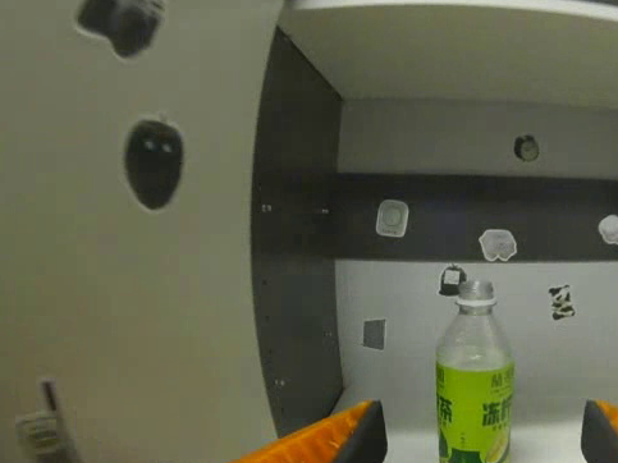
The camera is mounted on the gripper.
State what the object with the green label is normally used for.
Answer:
It is normally used for holding a drink.
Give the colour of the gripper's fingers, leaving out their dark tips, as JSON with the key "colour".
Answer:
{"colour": "orange"}
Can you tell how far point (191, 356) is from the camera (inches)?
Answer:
7.5 inches
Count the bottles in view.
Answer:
One bottle
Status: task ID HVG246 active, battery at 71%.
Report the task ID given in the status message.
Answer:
The task ID is HVG246.
